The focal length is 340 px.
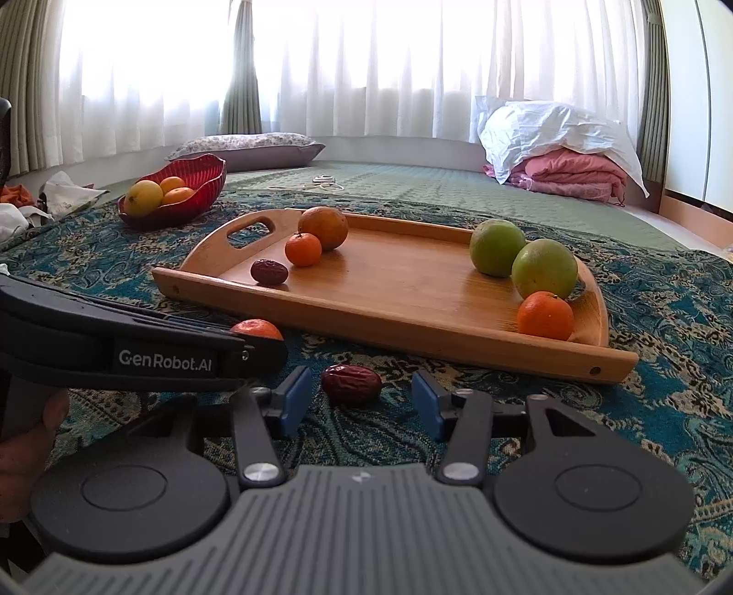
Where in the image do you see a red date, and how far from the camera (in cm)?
[351, 383], 16.6 cm

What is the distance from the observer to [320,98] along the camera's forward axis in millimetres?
1595

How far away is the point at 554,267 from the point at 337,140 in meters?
1.672

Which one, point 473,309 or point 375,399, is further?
point 473,309

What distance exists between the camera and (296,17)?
1387 mm

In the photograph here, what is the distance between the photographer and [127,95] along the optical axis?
978 mm

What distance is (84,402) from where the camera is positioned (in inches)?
5.59

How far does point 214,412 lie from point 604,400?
8.36 inches

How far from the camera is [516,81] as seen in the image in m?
1.313

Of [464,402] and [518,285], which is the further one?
[518,285]

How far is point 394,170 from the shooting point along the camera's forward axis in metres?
1.339

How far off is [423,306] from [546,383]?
0.111 m

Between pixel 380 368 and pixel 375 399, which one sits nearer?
pixel 375 399

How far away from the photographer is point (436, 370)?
0.202 meters

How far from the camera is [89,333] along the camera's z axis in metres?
0.064

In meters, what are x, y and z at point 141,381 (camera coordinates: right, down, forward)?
(-0.061, 0.025, 0.078)

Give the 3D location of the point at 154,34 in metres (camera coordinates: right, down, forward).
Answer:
(-0.942, -1.163, 0.978)

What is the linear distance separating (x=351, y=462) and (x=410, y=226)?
1.108 ft
